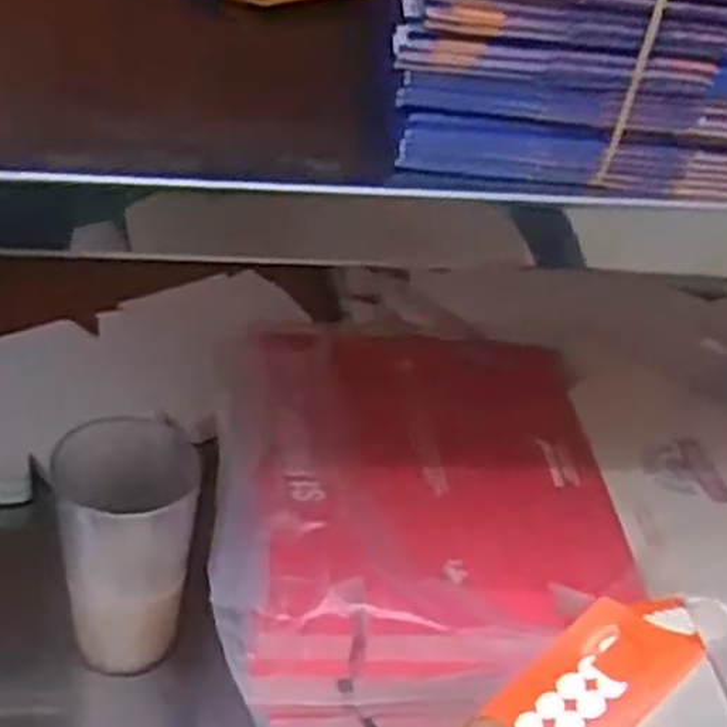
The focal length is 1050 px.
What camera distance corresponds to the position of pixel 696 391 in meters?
0.747

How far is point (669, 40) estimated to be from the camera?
1.268ft

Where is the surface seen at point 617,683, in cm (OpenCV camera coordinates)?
(7.3, 9.3, 30.2)

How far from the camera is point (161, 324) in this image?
0.913m

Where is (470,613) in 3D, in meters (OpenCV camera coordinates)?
(0.059, 0.140, 0.578)

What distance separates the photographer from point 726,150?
0.399m

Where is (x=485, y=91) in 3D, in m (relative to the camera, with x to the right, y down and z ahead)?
(0.043, -0.095, 0.392)

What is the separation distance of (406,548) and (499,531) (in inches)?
2.71

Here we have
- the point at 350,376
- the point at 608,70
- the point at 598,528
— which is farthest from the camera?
the point at 350,376

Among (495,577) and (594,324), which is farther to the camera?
(594,324)

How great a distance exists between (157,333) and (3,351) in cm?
13.3

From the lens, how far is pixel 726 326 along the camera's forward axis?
741 millimetres

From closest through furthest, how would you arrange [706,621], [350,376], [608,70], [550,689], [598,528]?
[550,689] → [608,70] → [706,621] → [598,528] → [350,376]

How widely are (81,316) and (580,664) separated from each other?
659 mm

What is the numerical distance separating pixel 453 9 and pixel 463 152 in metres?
0.049

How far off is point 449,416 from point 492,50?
36.4 cm

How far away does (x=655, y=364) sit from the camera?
0.764 metres

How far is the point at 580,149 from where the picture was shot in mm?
400

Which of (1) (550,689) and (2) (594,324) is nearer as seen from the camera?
(1) (550,689)

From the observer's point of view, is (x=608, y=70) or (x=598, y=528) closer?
(x=608, y=70)

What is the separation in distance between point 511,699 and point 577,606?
0.983ft

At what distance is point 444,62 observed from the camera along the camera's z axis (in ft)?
1.273

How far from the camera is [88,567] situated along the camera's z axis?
577mm
